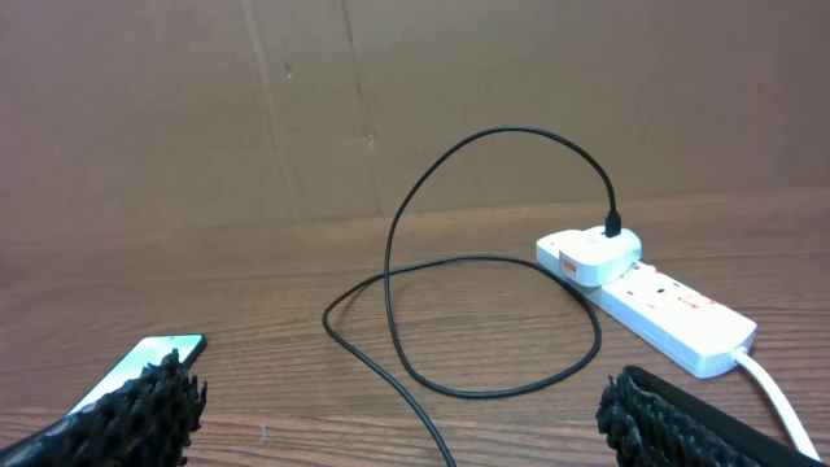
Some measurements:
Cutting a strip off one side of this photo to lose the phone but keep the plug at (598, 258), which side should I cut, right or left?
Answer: left
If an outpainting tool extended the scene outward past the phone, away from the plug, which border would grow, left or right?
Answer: left
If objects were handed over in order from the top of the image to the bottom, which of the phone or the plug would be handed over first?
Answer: the plug
